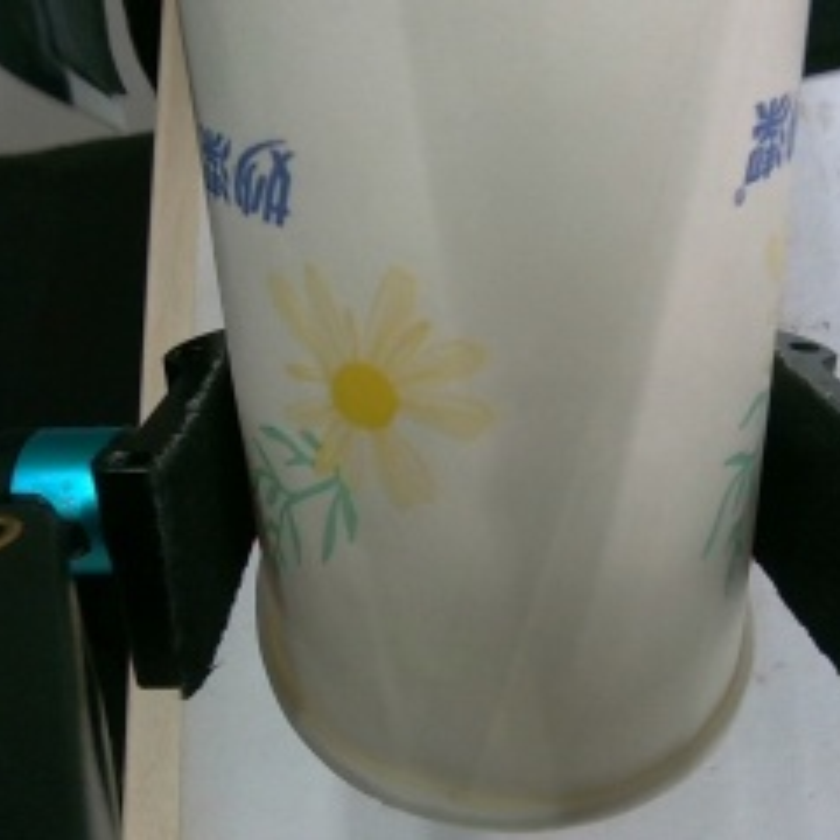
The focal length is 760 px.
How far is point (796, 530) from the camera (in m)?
0.088
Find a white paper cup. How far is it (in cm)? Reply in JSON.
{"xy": [495, 166], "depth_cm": 6.2}
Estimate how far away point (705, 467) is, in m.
0.078
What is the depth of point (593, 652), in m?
0.081
